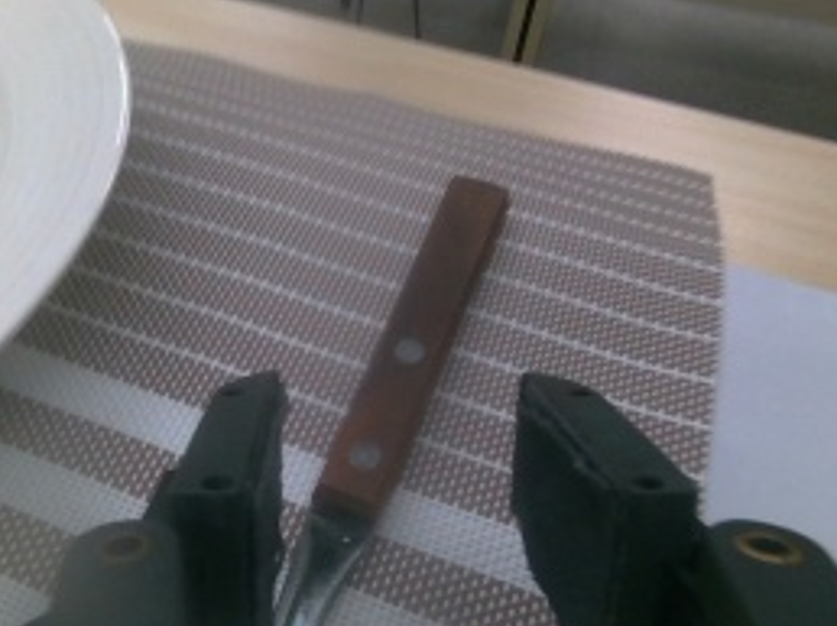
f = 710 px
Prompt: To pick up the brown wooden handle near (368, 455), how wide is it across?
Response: 1.3 cm

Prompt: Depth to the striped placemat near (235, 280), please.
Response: 16.9 cm

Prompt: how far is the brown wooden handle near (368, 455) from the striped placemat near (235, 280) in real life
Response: 6.0 cm

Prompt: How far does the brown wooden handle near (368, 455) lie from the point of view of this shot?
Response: 13.5 cm

